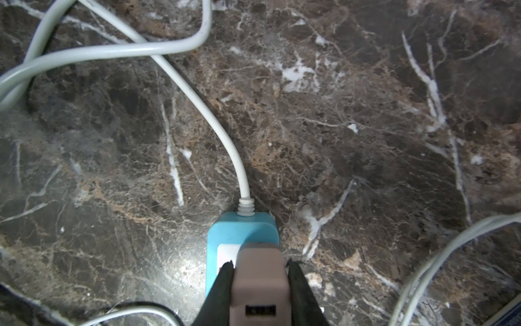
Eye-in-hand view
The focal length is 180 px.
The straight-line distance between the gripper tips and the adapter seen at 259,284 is 0.02 m.
